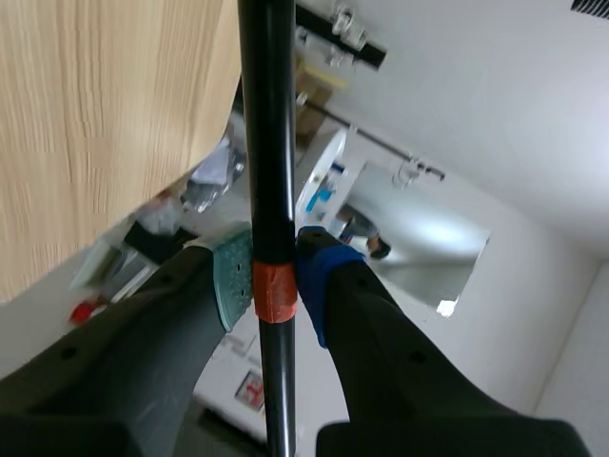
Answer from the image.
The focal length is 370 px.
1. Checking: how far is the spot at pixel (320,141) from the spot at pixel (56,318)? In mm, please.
The actual distance between the spot at pixel (320,141) and the spot at pixel (56,318) is close to 1668 mm.
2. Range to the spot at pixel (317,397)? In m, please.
The spot at pixel (317,397) lies at roughly 2.131 m from the camera.
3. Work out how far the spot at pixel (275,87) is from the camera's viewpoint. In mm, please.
The camera sees the spot at pixel (275,87) at a depth of 79 mm.
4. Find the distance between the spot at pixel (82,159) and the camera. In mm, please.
The spot at pixel (82,159) sits 265 mm from the camera.
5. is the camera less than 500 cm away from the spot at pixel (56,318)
Yes
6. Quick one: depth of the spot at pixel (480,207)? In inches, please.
In camera coordinates, the spot at pixel (480,207) has a depth of 91.5 in.
